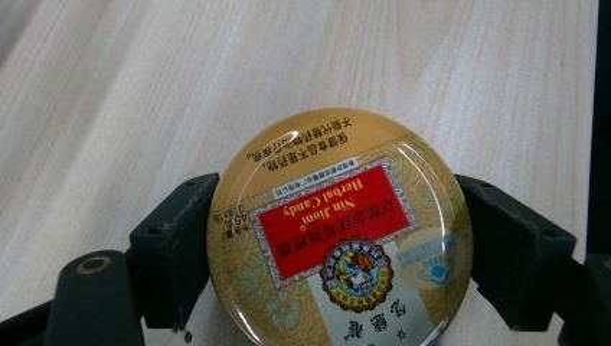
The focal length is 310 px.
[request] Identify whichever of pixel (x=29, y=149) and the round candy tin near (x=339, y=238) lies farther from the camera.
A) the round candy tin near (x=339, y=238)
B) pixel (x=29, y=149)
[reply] B
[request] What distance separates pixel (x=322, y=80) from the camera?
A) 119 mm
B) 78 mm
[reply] A
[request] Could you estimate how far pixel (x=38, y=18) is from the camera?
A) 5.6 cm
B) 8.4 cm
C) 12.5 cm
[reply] C
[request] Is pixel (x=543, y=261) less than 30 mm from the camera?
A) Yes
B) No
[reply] B
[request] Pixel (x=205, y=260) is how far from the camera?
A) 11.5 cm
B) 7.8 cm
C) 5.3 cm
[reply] B
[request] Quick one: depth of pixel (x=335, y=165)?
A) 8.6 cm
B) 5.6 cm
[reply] A
